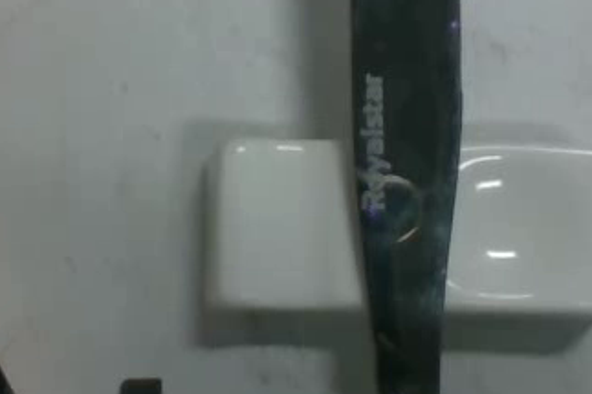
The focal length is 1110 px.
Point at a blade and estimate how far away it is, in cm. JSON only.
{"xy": [405, 0], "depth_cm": 18.3}
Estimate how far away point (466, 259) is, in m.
0.19
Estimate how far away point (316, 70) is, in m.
0.21
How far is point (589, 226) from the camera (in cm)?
19.1
